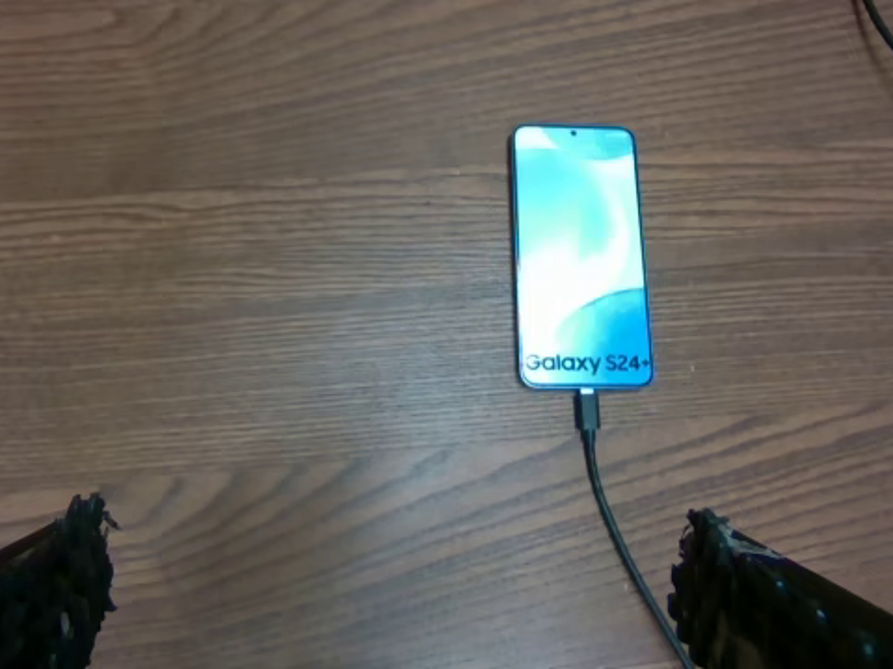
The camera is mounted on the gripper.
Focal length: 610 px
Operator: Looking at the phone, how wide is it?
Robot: 8 centimeters
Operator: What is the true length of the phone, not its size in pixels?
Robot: 16 centimeters
